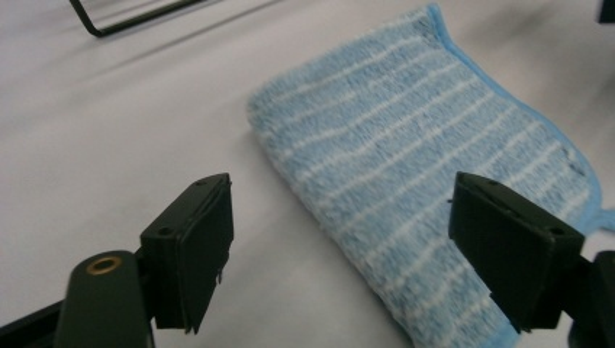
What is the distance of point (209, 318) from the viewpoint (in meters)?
0.12

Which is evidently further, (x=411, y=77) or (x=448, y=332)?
(x=411, y=77)

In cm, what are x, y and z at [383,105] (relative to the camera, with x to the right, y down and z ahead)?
(4.1, -3.8, 17.1)

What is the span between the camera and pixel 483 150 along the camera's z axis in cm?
17.8

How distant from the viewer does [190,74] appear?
17.9cm

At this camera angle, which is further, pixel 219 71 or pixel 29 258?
pixel 219 71

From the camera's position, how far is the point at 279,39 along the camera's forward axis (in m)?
0.20

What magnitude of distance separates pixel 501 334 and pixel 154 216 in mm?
160

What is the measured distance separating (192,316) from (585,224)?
20.4 centimetres

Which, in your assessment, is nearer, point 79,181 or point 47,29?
point 79,181

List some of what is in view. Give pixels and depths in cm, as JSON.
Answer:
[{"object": "cloth", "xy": [427, 167], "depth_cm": 16.5}]

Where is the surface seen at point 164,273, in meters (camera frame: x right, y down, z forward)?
(-0.030, 0.020, 0.065)

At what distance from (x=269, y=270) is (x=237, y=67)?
0.12 metres

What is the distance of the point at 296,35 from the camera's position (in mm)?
207

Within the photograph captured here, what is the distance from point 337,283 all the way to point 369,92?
0.10 meters

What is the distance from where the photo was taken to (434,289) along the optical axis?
0.443 ft

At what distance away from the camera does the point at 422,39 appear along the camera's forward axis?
18.8 cm

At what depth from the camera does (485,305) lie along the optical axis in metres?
0.13
